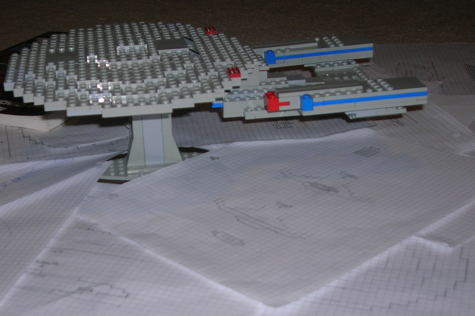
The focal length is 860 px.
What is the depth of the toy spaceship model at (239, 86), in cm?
72.0
